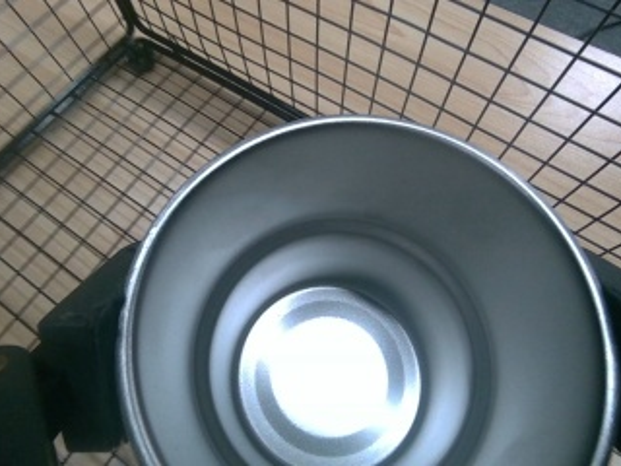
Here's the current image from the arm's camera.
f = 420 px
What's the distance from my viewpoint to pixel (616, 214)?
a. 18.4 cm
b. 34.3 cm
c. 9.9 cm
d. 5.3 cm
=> a.
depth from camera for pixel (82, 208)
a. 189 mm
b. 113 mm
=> a.
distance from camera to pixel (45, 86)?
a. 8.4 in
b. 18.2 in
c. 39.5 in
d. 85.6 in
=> a.
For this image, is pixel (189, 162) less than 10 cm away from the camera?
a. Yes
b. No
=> b.
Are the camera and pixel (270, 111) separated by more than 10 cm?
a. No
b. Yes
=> b.
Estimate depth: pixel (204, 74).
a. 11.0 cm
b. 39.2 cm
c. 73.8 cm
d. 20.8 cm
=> d.
